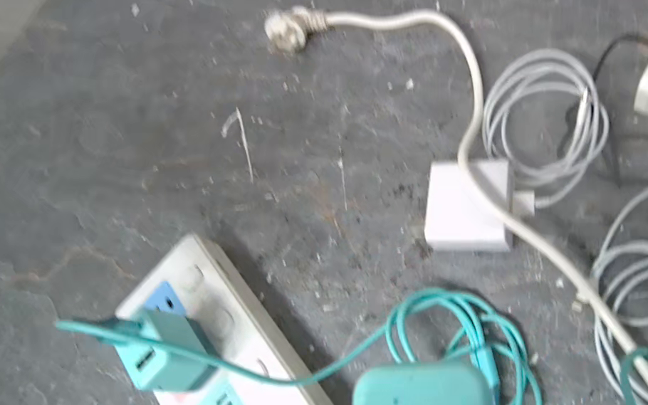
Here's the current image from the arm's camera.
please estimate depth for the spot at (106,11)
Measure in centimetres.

about 57.5 cm

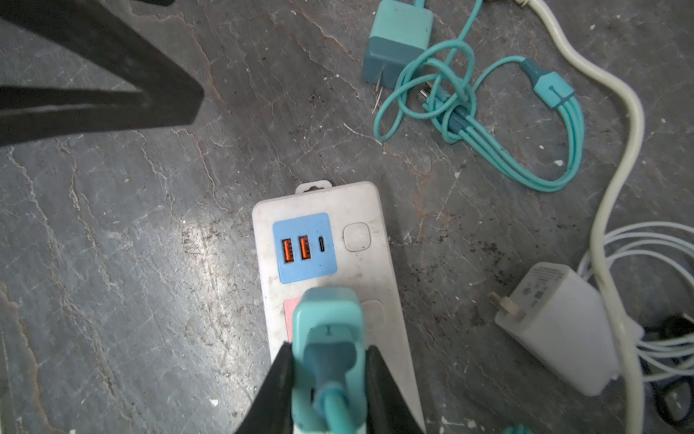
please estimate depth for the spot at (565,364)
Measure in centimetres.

about 13.7 cm

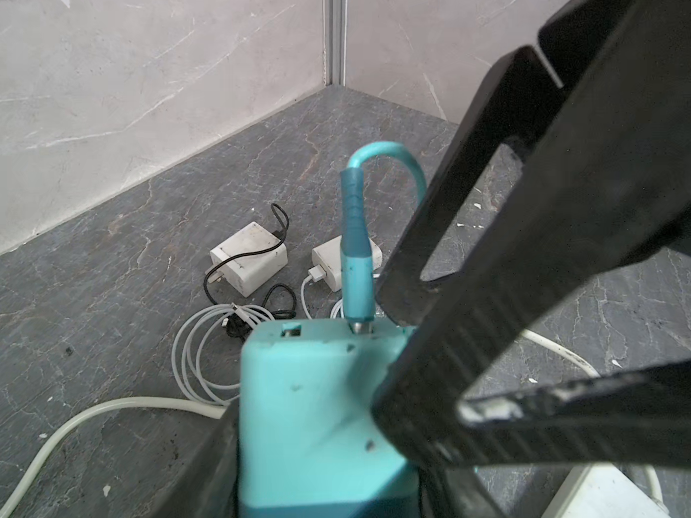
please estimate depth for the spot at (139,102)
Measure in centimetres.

about 42.9 cm

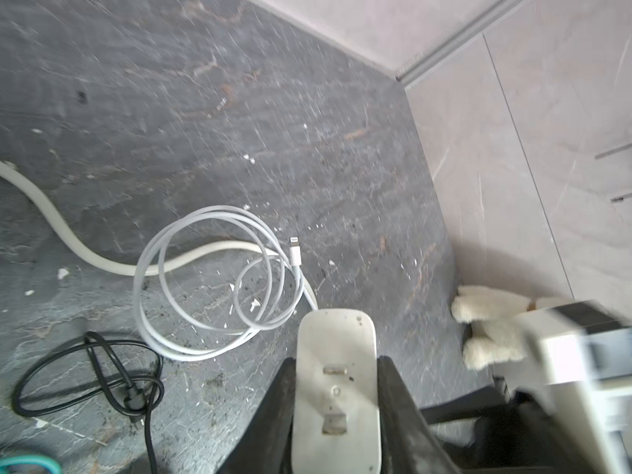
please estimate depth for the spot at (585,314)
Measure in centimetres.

about 14.2 cm

